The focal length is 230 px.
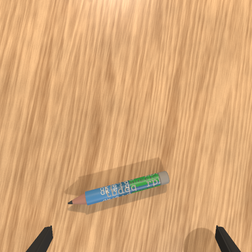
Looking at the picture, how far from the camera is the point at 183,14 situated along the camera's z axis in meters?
0.252

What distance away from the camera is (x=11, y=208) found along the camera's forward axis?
0.741ft

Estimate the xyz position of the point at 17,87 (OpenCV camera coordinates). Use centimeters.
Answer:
(-10.4, -3.7, 23.0)

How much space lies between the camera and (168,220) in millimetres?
241

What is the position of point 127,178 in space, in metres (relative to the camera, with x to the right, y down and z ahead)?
(0.002, 0.055, 0.238)

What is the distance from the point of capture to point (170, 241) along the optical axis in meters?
0.241

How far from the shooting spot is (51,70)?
23.4cm

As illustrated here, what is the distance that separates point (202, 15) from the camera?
25.4 cm

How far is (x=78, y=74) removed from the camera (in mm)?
237

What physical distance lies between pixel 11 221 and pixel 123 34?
215mm

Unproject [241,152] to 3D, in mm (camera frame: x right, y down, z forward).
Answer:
(134, 31, 254)

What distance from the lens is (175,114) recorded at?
0.247 m

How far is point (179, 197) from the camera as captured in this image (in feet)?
0.800
